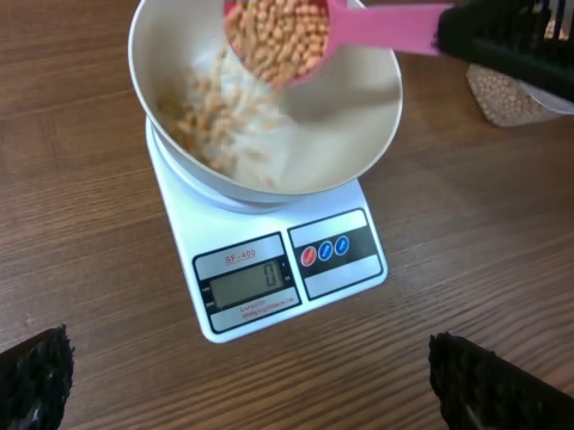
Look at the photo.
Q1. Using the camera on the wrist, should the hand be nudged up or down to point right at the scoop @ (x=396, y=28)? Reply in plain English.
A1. Go up.

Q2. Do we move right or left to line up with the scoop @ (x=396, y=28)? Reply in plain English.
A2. The scoop @ (x=396, y=28)? right.

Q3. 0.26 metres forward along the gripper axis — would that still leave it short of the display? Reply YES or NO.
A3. NO

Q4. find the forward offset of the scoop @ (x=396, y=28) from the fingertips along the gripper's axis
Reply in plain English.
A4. Roughly 0.132 metres.

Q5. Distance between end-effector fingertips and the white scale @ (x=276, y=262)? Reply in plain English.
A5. Looks like 0.186 metres.

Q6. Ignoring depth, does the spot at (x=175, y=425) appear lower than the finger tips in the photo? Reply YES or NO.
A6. YES.

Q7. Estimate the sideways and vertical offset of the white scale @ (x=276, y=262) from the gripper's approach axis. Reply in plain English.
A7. Go 0.012 metres to the right and 0.081 metres down.

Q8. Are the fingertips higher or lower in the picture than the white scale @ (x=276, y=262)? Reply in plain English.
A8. In the picture, the fingertips appear lower than the white scale @ (x=276, y=262).

